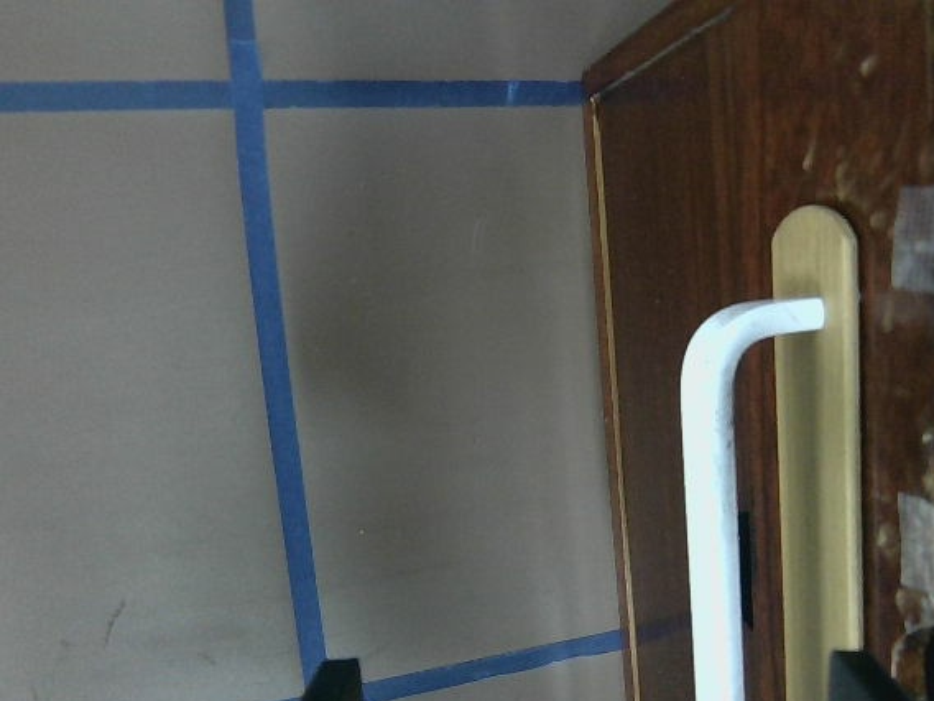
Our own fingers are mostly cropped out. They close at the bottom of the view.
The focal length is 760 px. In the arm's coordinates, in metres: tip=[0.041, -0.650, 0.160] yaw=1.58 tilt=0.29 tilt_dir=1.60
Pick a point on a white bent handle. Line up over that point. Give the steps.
White bent handle: at (735, 328)
Going straight down, the gripper lands at: (448, 497)
Offset right in the image ≈ 0.038 m
Offset up in the image ≈ 0.071 m
Image right, in the arm's axes = (cos(yaw), sin(yaw)) = (cos(1.58), sin(1.58)) = (-0.009, 1.000)
Image up, in the arm's axes = (-sin(yaw), cos(yaw)) = (-1.000, -0.009)
Move = offset right * image right + offset up * image up = 0.038 * (-0.009, 1.000) + 0.071 * (-1.000, -0.009) = (-0.071, 0.037) m
Target = tip + move = (0.041, -0.650) + (-0.071, 0.037) = (-0.030, -0.613) m
Distance to move = sqrt((-0.071)^2 + 0.037^2) = 0.080 m
Lined up already (within 0.02 m)? 0.080 >= 0.02, so no
